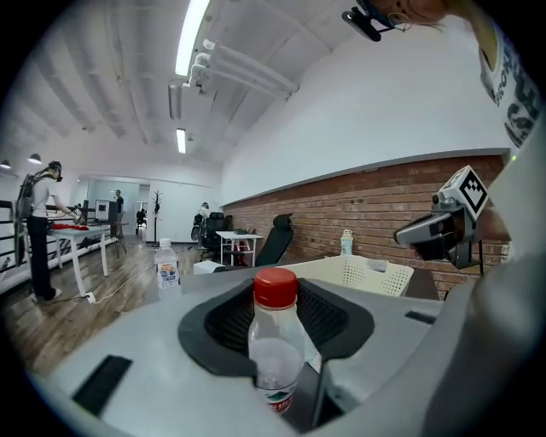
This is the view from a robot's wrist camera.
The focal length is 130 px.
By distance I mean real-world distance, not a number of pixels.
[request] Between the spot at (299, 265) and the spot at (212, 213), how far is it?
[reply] Just about 3.118 m.
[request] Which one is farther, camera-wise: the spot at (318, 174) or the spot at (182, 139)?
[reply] The more distant is the spot at (182, 139).
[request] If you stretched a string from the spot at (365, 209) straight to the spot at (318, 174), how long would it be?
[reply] ~0.492 m
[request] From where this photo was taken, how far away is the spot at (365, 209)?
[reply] Estimated at 0.859 m.
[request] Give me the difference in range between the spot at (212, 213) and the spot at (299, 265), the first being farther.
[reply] Estimated 2.659 m.
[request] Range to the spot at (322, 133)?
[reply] Looks like 1.041 m.
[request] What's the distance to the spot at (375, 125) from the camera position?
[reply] 0.654 m, roughly.
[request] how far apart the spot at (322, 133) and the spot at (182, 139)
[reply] My estimate is 3.252 m.
